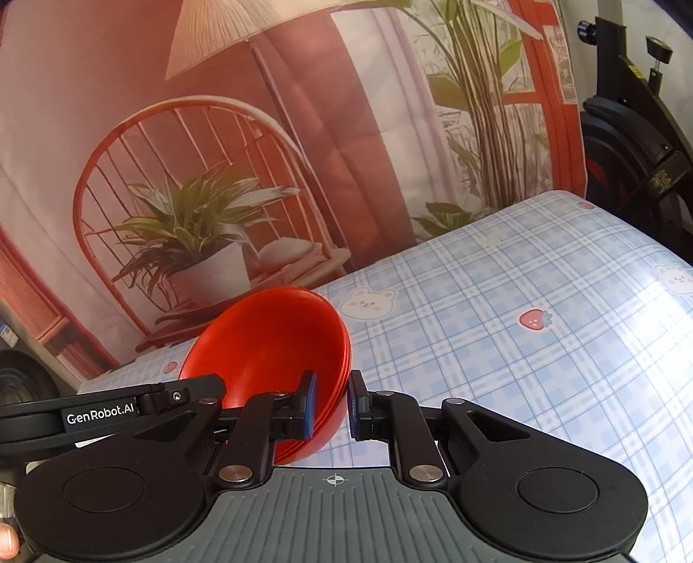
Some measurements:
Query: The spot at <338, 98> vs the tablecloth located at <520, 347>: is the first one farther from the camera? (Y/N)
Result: Y.
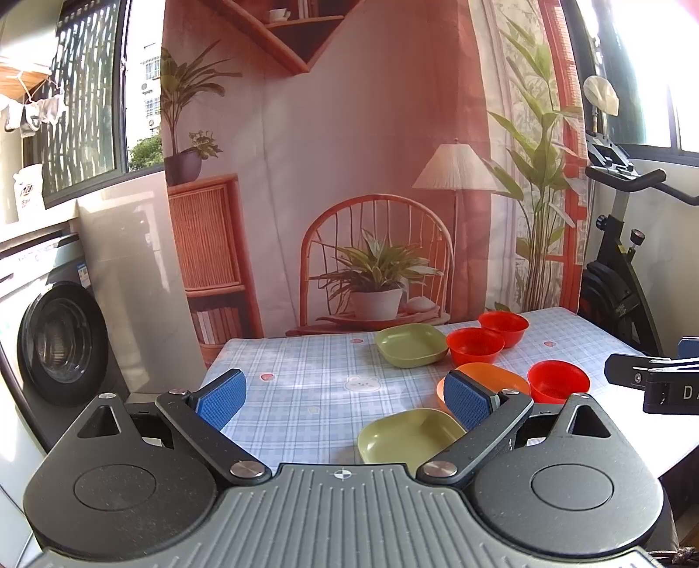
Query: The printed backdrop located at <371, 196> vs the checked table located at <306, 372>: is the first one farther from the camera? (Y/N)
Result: Y.
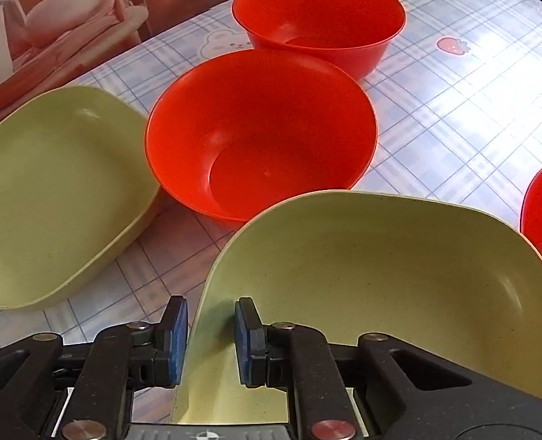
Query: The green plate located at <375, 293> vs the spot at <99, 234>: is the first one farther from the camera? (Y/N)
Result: N.
